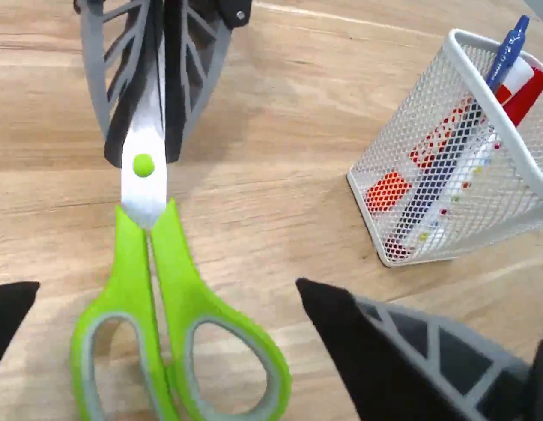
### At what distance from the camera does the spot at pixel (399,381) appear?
The scene depth at the spot at pixel (399,381) is 8 cm.

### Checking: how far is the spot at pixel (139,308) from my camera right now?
The scene depth at the spot at pixel (139,308) is 14 cm.

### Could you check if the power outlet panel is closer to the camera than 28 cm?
I don't see any power outlet panel in this image.

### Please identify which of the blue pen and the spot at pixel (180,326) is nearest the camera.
Comparing the blue pen and the spot at pixel (180,326), the smaller distance from the camera belongs to the spot at pixel (180,326).

